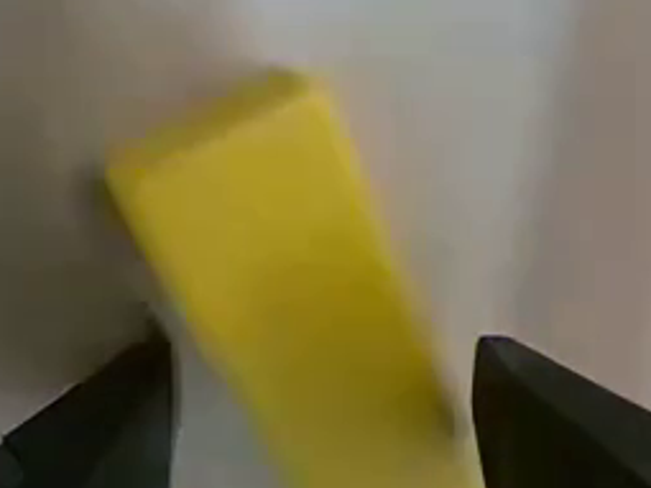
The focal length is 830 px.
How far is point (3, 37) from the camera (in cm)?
9.0
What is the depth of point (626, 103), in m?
0.115
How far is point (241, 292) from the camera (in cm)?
9.3
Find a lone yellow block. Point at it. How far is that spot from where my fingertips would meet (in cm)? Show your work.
Where the fingertips would meet: at (317, 376), depth ≈ 10.9 cm
Lone yellow block: at (299, 364), depth ≈ 9.7 cm
Ahead = object depth - fingertip depth = 9.7 - 10.9 = -1.2 cm
Right of the fingertips ≈ -0.3 cm
Down from the fingertips ≈ -0.3 cm
Total distance = √(ahead² + right² + down²) = √((-1.2)² + (-0.3)² + (-0.3)²) = 1.3 cm
